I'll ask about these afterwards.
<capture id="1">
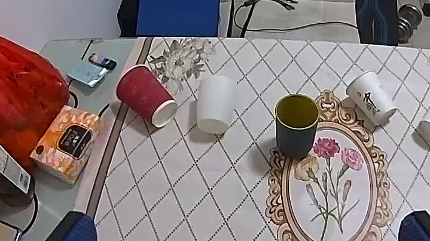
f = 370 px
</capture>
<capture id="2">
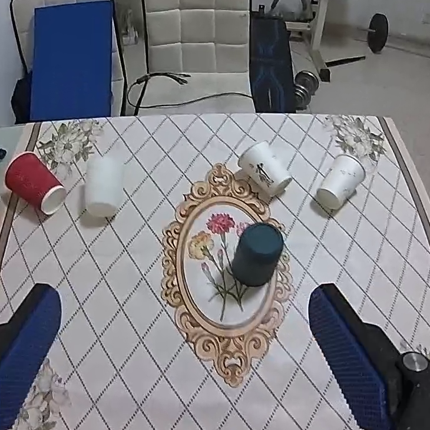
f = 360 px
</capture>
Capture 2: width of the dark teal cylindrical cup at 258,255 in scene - 2.5 inches
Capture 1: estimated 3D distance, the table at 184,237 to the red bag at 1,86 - 17.0 inches
